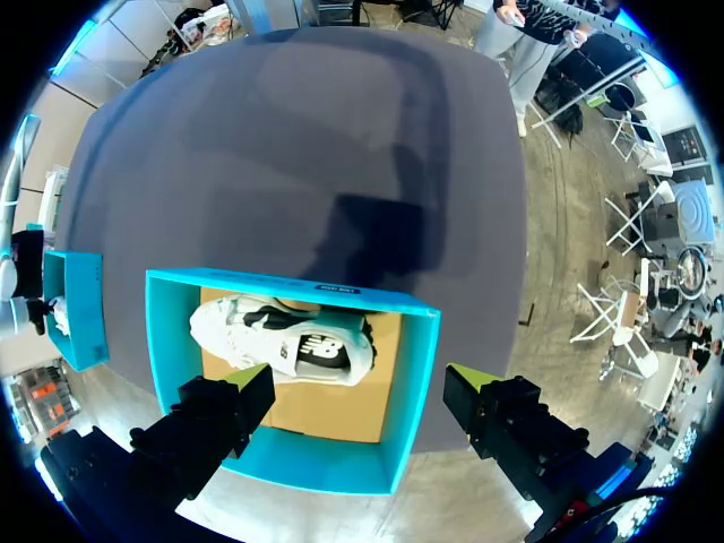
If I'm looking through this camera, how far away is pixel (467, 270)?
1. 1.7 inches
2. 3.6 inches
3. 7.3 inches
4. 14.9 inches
4
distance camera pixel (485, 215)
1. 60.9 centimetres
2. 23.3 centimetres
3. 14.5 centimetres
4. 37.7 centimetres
4
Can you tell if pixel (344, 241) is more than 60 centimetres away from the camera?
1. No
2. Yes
1
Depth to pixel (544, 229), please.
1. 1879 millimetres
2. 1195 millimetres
2
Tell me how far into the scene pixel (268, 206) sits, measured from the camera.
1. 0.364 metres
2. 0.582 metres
1
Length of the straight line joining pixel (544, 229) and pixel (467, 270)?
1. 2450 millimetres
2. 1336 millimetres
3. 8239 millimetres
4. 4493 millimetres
2
